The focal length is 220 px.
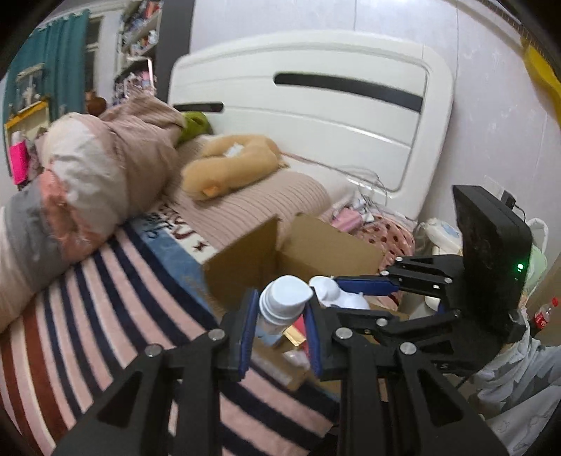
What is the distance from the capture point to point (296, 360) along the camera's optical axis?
11.24 inches

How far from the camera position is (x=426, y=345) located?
0.309ft

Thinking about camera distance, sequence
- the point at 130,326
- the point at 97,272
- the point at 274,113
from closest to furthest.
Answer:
the point at 130,326
the point at 97,272
the point at 274,113

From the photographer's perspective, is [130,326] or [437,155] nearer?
[130,326]

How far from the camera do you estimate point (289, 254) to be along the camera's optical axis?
0.326 m

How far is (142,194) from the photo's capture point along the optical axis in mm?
528

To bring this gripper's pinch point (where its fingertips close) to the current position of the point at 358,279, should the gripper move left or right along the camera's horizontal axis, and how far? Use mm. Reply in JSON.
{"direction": "right", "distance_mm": 68}

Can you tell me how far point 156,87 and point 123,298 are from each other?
136.8cm

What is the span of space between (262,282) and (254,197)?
22.6 cm

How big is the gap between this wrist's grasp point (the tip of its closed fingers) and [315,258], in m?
0.184

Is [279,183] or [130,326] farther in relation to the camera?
[279,183]

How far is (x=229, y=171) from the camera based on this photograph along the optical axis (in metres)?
0.512

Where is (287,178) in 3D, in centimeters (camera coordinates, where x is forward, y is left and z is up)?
(55.4, -2.0, 15.4)

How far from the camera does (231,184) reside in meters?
0.523

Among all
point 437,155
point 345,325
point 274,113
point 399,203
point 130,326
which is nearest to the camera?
point 345,325

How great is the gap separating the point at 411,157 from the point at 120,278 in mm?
835

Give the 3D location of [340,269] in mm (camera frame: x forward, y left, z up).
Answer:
(289, -85, -45)

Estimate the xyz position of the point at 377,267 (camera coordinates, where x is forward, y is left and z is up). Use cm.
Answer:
(26.8, -13.2, -4.1)

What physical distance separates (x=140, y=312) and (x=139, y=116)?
556 millimetres

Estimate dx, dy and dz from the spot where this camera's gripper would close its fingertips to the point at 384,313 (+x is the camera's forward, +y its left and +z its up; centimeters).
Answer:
(0.3, -7.5, -2.0)

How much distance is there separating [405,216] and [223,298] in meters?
0.585

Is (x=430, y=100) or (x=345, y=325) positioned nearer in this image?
(x=345, y=325)

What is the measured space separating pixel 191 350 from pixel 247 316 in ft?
0.100

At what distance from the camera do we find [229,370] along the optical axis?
64 mm

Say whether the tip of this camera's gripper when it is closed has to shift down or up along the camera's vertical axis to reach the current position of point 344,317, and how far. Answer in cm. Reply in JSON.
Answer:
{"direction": "down", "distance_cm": 2.4}

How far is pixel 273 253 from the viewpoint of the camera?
328mm

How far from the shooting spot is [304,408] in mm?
240
